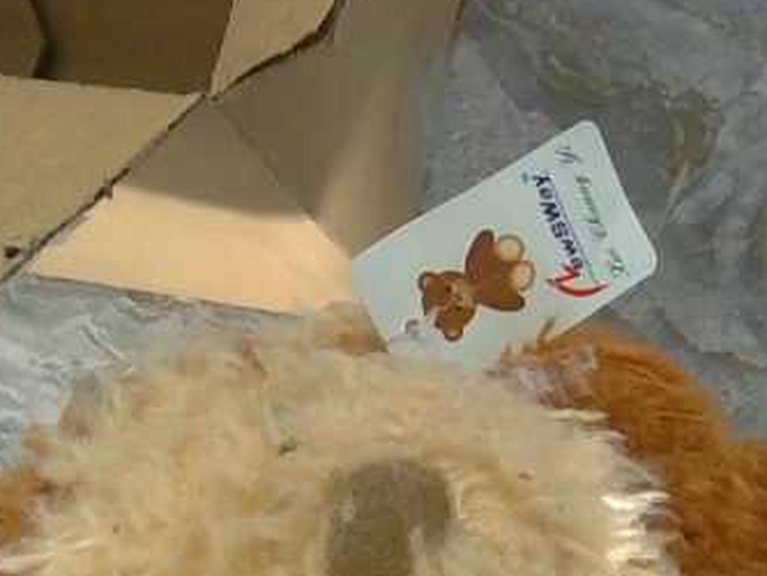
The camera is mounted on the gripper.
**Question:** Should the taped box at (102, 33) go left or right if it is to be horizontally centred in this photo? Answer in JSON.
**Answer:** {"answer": "right"}

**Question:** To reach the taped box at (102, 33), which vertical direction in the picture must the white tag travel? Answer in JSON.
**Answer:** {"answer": "up"}

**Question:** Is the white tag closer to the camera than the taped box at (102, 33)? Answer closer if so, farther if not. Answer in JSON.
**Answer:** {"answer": "closer"}

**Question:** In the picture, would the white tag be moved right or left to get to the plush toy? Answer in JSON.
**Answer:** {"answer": "left"}

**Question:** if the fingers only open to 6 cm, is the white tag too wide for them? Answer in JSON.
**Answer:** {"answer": false}

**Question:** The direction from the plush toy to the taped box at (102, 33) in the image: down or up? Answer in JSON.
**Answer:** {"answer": "up"}

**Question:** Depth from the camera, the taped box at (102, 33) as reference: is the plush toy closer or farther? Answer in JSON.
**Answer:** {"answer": "closer"}

